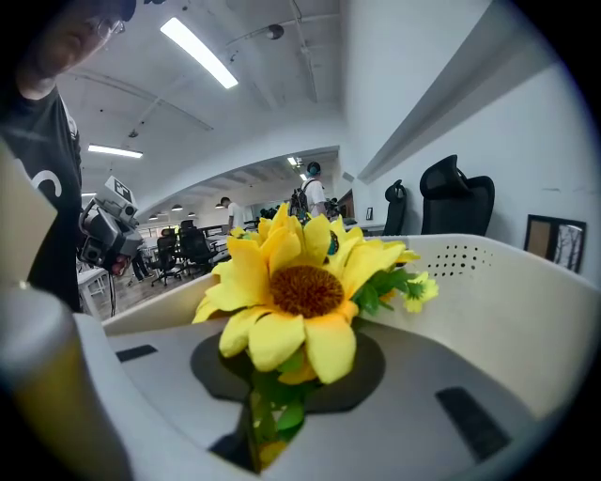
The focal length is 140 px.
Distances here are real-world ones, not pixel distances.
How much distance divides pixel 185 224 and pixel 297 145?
2698 mm

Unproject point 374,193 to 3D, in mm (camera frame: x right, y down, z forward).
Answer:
(1145, -667, 1850)

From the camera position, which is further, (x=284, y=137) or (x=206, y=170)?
(x=206, y=170)

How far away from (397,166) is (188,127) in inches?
157.73

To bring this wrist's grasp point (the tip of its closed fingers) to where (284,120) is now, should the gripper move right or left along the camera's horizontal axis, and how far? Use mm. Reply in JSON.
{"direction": "left", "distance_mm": 193}

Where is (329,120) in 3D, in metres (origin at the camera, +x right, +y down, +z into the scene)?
(0.606, -2.095, 2.056)

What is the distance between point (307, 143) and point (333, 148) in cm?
48.1

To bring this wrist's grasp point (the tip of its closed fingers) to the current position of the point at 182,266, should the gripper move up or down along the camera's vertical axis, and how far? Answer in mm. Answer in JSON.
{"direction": "down", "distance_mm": 567}

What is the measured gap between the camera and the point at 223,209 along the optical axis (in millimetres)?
4835

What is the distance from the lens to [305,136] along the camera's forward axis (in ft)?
7.215

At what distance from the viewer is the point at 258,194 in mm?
4794

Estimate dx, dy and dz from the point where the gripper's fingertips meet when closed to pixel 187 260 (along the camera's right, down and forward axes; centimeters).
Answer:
(-234.2, 41.7, 256.6)

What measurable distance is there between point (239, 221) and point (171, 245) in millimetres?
1668

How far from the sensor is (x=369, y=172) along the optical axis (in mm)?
1722

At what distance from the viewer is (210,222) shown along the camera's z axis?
15.981 ft

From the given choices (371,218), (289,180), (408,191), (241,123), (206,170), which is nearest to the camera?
(408,191)

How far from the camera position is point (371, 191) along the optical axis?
6.455 ft

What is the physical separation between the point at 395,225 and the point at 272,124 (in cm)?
270.5

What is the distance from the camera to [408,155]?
83.5cm

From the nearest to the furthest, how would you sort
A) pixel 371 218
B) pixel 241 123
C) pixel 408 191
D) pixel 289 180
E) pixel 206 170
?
pixel 408 191 < pixel 371 218 < pixel 241 123 < pixel 206 170 < pixel 289 180

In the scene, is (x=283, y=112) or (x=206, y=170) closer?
(x=283, y=112)

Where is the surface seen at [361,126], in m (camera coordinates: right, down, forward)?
(0.789, -1.347, 1.347)

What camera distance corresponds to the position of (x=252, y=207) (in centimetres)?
490.1

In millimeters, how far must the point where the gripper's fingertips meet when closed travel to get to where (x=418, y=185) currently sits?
1242

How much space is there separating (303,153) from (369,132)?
1442 millimetres

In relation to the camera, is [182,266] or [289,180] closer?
[182,266]

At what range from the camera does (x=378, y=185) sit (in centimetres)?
161.6
